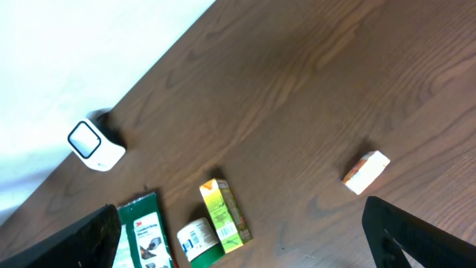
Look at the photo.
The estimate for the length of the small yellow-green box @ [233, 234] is 0.130 m.
